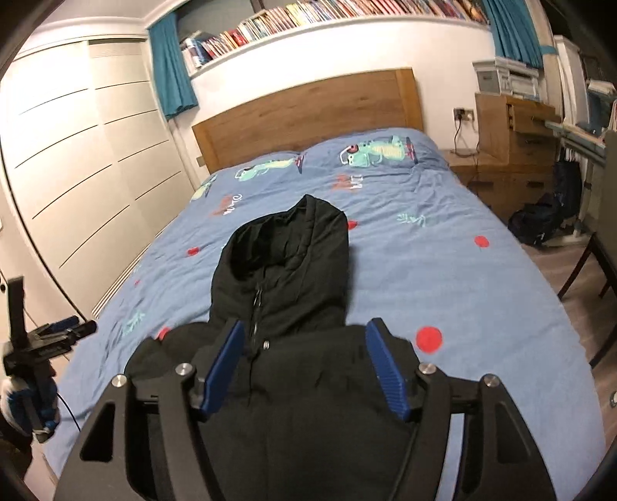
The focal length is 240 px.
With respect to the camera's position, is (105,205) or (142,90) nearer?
(105,205)

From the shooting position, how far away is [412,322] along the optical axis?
0.338 metres

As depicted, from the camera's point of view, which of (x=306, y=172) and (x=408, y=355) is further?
(x=306, y=172)

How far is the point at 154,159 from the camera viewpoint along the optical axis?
1324 mm

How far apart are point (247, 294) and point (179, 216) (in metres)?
0.975

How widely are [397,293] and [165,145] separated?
1862mm

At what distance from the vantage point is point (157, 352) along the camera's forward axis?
314 mm

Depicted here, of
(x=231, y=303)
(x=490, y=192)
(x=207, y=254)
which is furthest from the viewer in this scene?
(x=490, y=192)

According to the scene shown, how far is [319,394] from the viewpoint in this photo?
0.848 feet

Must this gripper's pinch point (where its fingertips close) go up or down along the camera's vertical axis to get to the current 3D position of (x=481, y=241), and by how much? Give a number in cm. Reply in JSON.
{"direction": "up", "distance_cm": 7.8}

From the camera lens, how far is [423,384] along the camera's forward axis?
0.067 meters

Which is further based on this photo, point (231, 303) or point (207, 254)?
point (207, 254)

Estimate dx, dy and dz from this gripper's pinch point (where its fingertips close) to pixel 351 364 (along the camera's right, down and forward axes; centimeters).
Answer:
(5.5, 9.4, 14.2)

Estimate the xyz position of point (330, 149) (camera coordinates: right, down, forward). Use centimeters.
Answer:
(11.6, -52.8, 105.2)

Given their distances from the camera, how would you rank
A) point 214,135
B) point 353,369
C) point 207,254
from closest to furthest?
point 353,369, point 207,254, point 214,135

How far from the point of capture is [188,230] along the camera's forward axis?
0.912 meters

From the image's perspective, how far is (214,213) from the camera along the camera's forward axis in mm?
967

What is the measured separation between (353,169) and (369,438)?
955 millimetres

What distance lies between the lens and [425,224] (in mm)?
535

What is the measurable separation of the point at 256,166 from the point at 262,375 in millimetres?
1055

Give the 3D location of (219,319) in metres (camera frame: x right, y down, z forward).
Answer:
(-0.156, 0.109, 0.399)

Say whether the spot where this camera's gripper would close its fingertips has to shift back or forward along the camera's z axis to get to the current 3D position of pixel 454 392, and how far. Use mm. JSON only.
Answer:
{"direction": "back", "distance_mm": 66}

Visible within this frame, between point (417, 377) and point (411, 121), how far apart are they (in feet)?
5.005

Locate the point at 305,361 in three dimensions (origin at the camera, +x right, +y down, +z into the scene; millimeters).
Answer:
(-1, 135, 294)

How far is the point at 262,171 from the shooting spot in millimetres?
1058

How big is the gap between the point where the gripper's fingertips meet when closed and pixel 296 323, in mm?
236

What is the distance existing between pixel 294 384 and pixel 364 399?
0.306ft
